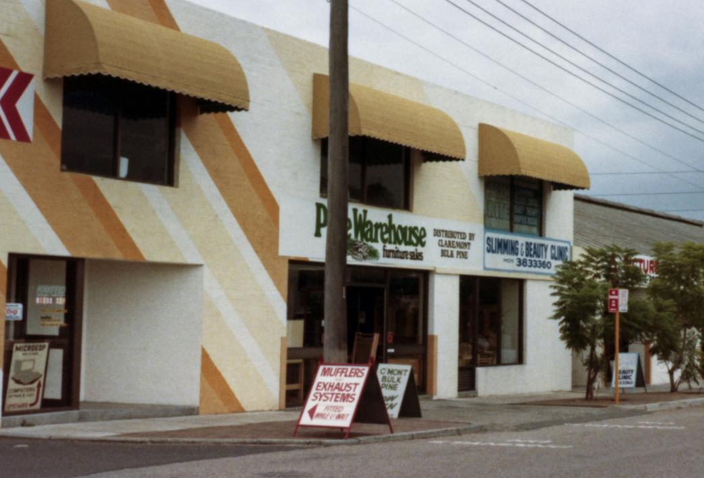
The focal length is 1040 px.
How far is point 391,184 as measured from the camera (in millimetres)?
22600

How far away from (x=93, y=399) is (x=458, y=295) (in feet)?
30.5

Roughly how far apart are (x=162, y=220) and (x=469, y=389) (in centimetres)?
1034

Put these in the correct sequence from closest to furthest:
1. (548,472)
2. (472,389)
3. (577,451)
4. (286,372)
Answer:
(548,472)
(577,451)
(286,372)
(472,389)

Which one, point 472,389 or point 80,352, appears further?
point 472,389

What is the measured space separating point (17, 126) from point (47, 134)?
52cm

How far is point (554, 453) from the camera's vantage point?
13397 millimetres

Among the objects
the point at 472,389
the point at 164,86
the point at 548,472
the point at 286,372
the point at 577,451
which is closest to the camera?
the point at 548,472

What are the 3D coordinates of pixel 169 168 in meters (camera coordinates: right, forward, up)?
(-3.07, 17.79, 1.19)

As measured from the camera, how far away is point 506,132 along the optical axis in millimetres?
25003

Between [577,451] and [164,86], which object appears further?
[164,86]

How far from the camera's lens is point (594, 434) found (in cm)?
1653

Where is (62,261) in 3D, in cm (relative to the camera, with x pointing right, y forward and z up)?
(-452, 1662, -34)

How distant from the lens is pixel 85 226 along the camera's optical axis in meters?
16.2

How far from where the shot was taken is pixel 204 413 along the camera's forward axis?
59.5ft

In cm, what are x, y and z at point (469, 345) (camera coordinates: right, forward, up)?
(285, 2510, -258)

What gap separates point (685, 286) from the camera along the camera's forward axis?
27.9 m

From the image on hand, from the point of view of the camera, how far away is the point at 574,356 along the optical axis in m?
25.5

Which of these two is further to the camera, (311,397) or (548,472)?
(311,397)

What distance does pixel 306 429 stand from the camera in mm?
16076

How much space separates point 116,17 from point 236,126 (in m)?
3.53

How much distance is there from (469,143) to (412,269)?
3.80 m

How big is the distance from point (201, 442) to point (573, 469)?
512cm
